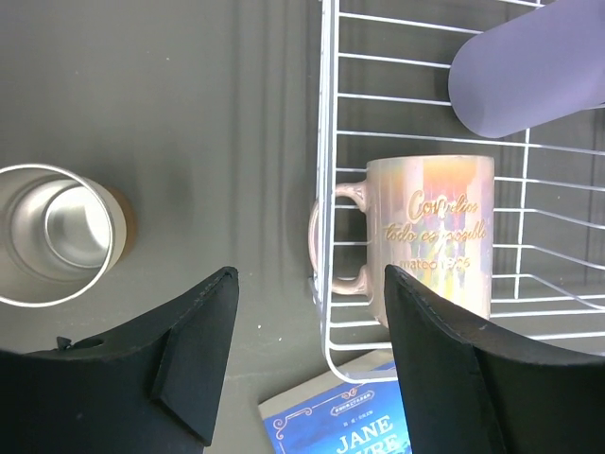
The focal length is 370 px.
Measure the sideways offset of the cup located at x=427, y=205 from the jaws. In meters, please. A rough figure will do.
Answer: 0.07 meters right.
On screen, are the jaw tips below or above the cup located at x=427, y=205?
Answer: Below.
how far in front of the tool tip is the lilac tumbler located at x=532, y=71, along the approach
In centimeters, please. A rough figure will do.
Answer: 15 centimeters.
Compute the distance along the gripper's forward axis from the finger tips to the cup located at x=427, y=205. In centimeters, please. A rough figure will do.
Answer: 7 centimeters.
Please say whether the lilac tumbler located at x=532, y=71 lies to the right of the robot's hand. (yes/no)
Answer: Yes.
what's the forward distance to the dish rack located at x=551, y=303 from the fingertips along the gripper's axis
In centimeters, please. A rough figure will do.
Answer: 10 centimeters.
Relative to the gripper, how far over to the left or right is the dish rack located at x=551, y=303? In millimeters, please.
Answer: 247 millimeters right.
